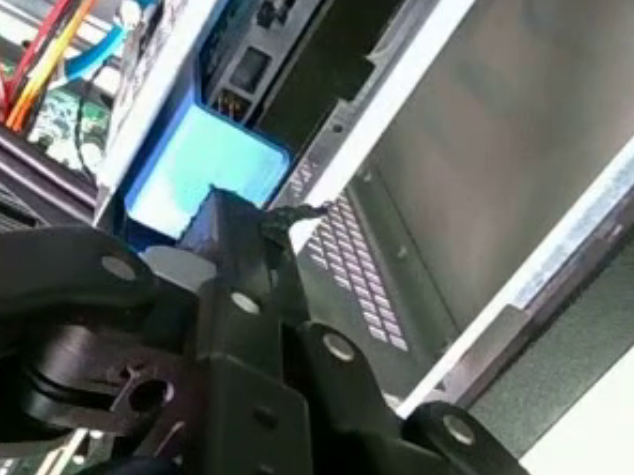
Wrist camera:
Q: Determine whether the spot at (x=61, y=349) or the spot at (x=632, y=279) is closer to the camera. Use a full sentence.
A: For the spot at (x=61, y=349) versus the spot at (x=632, y=279), closer to the camera is the spot at (x=61, y=349).
Q: Determine whether the spot at (x=35, y=339) or the spot at (x=174, y=197) is closer to the camera. Use a full sentence.
A: For the spot at (x=35, y=339) versus the spot at (x=174, y=197), closer to the camera is the spot at (x=35, y=339).
Q: Determine whether the spot at (x=624, y=247) or the spot at (x=360, y=441) is closer to the camera. Use a full sentence.
A: For the spot at (x=624, y=247) versus the spot at (x=360, y=441), closer to the camera is the spot at (x=360, y=441).
Q: Taking depth into account, what's the distance between the spot at (x=174, y=197) and the spot at (x=624, y=247)? Use a full sentence.
A: The distance separating the spot at (x=174, y=197) and the spot at (x=624, y=247) is roughly 8.3 centimeters.
Q: the depth at the spot at (x=204, y=341)? Use a full sentence.
A: From the lens, the spot at (x=204, y=341) is about 10.5 centimeters away.
